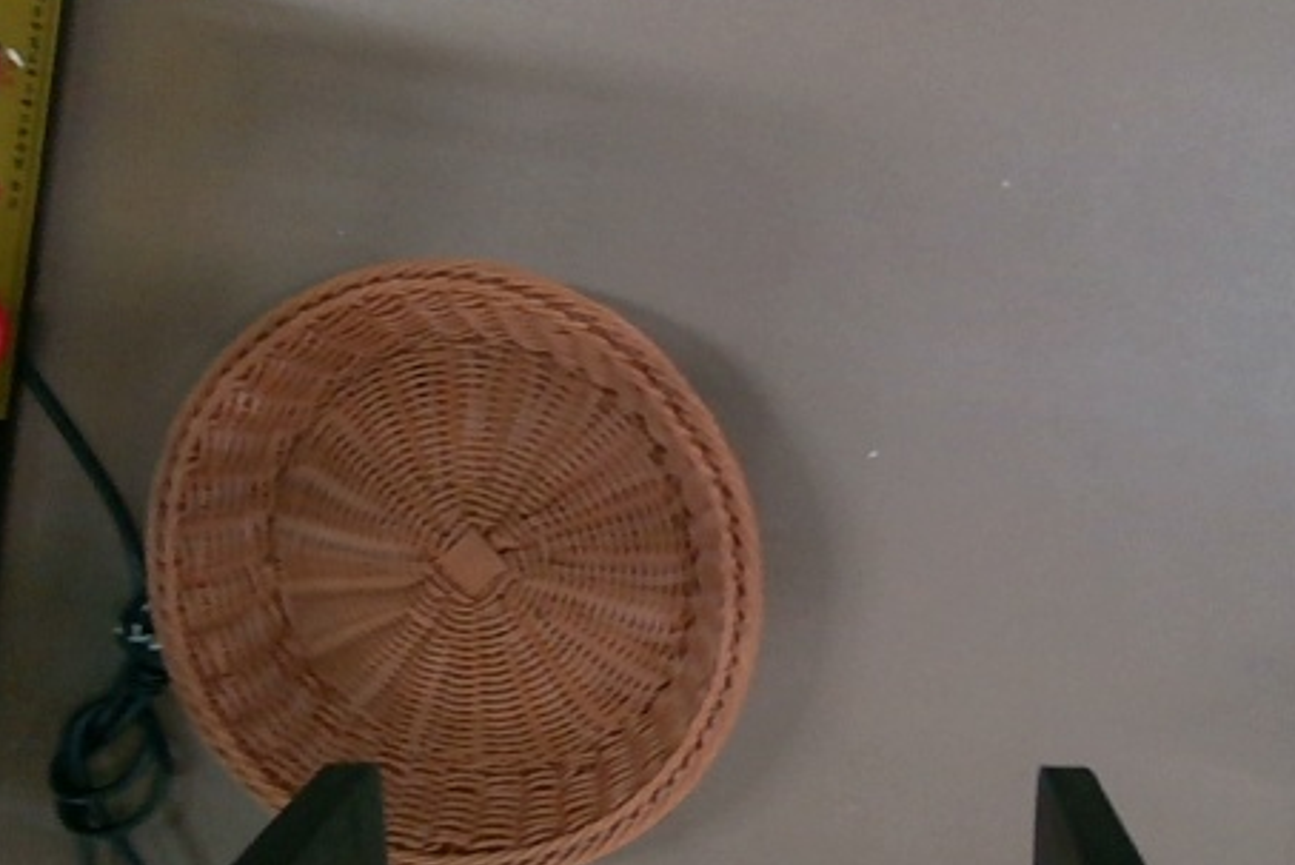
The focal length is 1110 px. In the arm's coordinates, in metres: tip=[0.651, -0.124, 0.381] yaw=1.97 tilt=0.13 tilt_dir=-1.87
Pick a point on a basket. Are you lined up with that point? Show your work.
Basket: at (454, 555)
Spot straight below the gripper: (850, 472)
Offset right in the image ~ -0.196 m
Offset up in the image ~ -0.040 m
Image right, in the arm's axes = (cos(yaw), sin(yaw)) = (cos(1.97), sin(1.97)) = (-0.389, 0.921)
Image up, in the arm's axes = (-sin(yaw), cos(yaw)) = (-0.921, -0.389)
Move = offset right * image right + offset up * image up = -0.196 * (-0.389, 0.921) + (-0.040) * (-0.921, -0.389) = (0.113, -0.165) m
Target = tip + move = (0.651, -0.124) + (0.113, -0.165) = (0.764, -0.289) m
Distance to move = sqrt(0.113**2 + (-0.165)**2) = 0.200 m
Lined up (within 0.02 m)? 0.200 >= 0.02, so no
